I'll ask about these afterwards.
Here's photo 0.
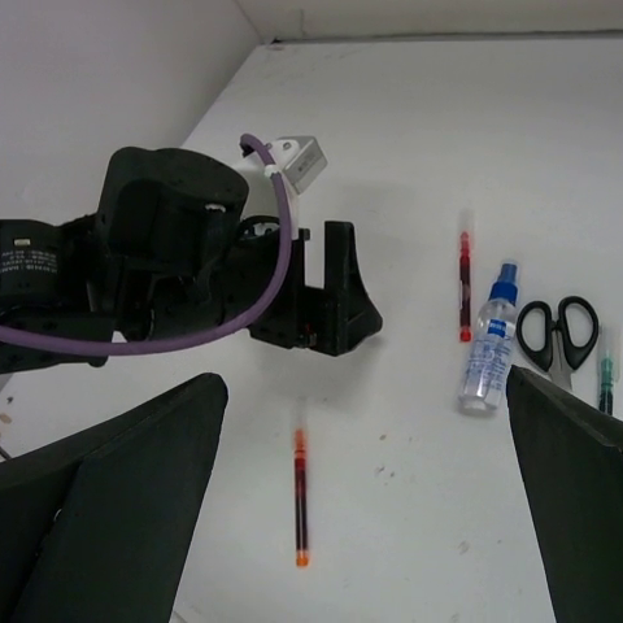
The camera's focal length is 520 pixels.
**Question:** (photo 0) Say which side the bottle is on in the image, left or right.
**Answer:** right

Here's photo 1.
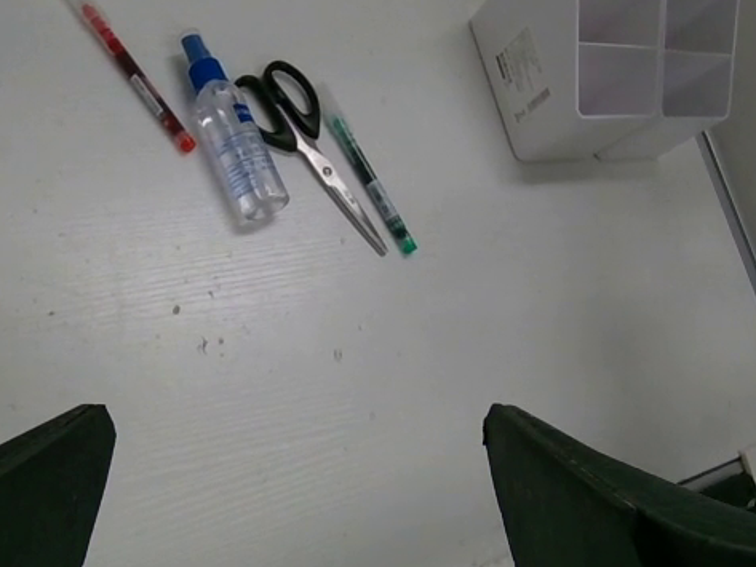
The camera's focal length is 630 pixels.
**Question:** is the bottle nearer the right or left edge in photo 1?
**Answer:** left

